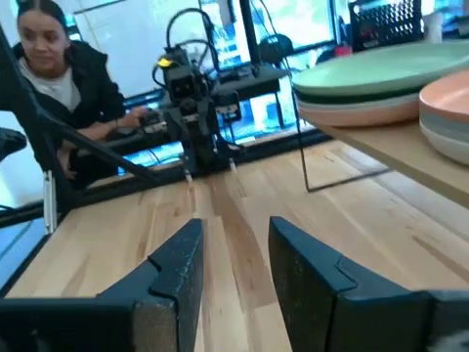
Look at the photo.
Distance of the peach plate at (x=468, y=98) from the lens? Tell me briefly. About 285 mm.
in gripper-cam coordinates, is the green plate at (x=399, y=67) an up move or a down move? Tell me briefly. Shift up.
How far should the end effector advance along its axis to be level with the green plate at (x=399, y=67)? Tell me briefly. It's 355 mm.
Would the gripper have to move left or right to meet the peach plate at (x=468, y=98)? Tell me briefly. right
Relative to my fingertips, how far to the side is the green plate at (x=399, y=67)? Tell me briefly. Approximately 249 mm right.
